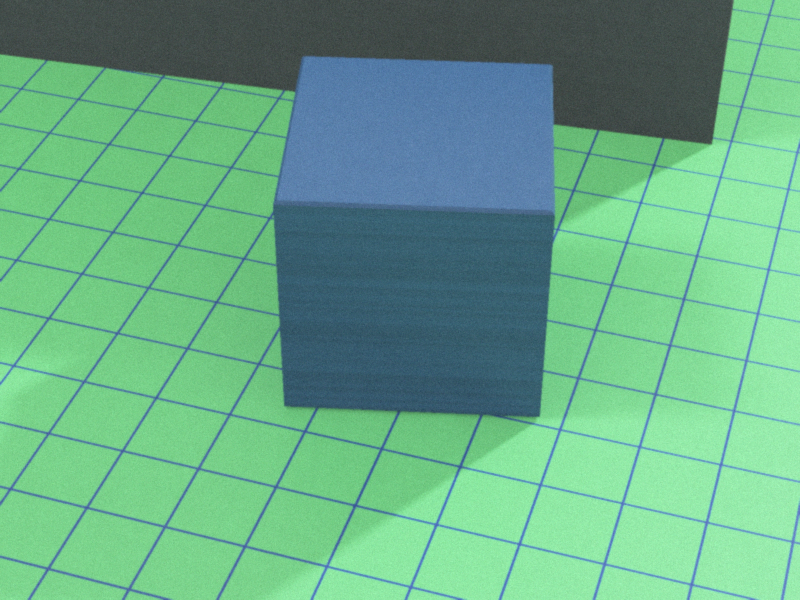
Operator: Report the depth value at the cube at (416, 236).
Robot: 38.5 centimetres.
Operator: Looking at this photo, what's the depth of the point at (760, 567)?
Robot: 38.2 centimetres.
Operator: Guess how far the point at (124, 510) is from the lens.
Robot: 39.5 centimetres.
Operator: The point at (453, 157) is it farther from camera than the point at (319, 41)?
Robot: No.
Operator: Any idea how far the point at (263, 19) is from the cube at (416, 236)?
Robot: 15.8 centimetres.
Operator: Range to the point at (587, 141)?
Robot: 51.2 centimetres.
